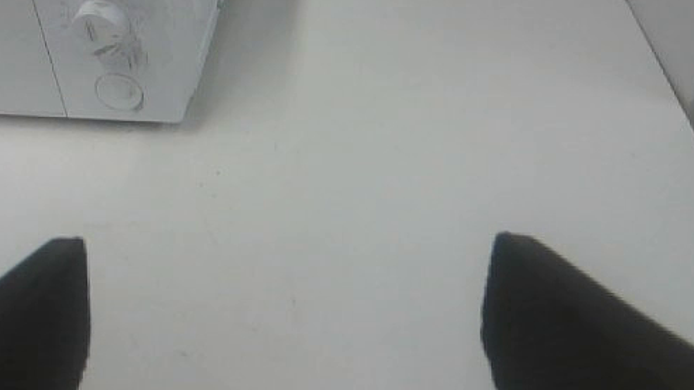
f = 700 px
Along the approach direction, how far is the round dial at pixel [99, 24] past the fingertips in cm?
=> Roughly 35.6 centimetres ahead of the tips.
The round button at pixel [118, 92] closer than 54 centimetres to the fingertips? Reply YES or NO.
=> YES
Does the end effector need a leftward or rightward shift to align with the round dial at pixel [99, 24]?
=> Left!
